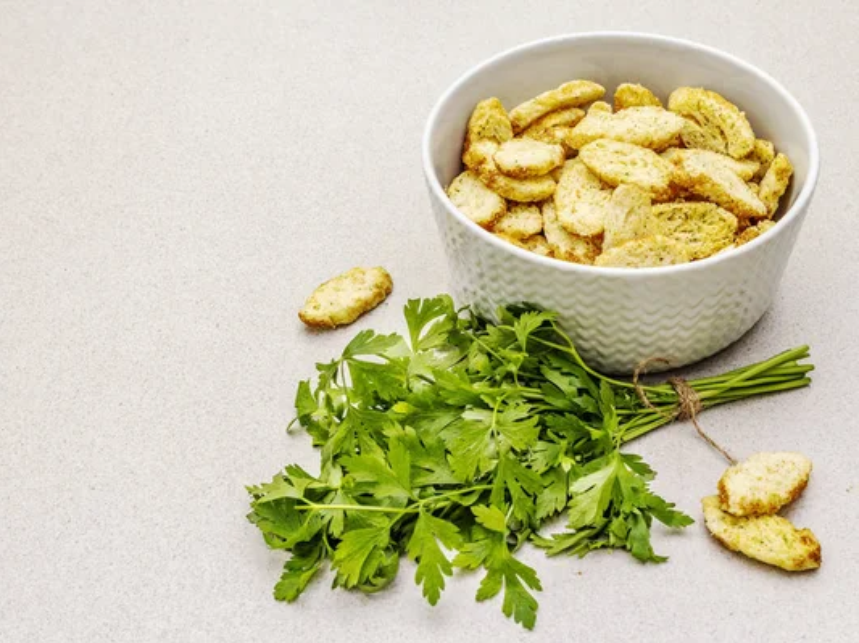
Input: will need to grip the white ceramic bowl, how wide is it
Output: 13.8 cm
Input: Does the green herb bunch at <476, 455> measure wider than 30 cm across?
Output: nope
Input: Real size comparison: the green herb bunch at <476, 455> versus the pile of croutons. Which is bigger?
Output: the green herb bunch
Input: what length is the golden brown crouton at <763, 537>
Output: 4.3 cm
